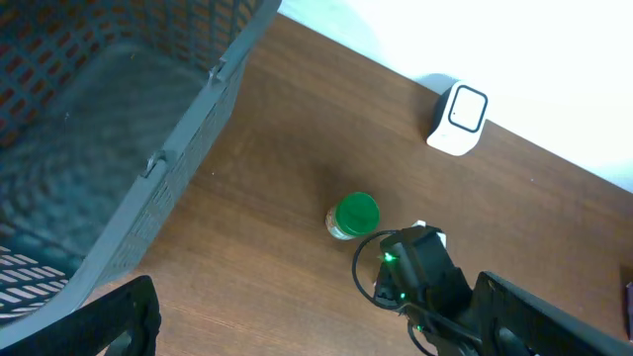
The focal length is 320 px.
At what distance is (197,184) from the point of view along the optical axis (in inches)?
21.07

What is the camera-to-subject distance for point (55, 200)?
1.518 feet

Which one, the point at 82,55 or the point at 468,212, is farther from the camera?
the point at 468,212

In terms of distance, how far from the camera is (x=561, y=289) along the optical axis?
0.66 meters

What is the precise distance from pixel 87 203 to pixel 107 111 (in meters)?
0.15

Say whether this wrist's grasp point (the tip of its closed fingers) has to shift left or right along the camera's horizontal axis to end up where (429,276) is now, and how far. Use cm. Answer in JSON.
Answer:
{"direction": "right", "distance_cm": 11.9}

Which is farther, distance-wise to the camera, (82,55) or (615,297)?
(615,297)

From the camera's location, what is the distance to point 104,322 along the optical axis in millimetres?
75

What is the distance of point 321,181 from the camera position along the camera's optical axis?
0.59 metres

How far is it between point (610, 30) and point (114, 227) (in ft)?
2.41

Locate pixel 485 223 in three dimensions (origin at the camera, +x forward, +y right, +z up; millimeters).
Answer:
(661, 345, -93)

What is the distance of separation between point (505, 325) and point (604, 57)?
0.70 metres

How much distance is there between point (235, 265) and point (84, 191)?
251 mm

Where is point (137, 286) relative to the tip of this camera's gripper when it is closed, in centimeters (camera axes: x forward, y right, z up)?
(-0.8, -4.9, 0.4)

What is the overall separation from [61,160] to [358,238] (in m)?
0.49

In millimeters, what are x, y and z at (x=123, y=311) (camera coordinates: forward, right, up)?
(81, -50, -34)

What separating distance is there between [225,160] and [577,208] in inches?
31.44

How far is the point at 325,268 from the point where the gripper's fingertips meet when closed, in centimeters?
46.6

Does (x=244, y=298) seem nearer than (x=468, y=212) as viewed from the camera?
Yes

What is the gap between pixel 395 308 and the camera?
0.43 metres

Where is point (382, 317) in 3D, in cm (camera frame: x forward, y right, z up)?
(54.5, 10.9, -23.7)

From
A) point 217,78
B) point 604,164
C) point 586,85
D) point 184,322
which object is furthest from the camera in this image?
point 604,164

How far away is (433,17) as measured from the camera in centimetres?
58.9

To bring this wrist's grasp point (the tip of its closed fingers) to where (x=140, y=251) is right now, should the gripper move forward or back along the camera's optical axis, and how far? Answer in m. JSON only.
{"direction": "forward", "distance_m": 0.335}

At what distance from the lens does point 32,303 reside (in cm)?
31.8

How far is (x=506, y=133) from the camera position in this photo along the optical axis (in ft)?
2.48

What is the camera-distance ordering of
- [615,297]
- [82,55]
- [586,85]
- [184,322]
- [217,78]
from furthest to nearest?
1. [615,297]
2. [586,85]
3. [82,55]
4. [184,322]
5. [217,78]
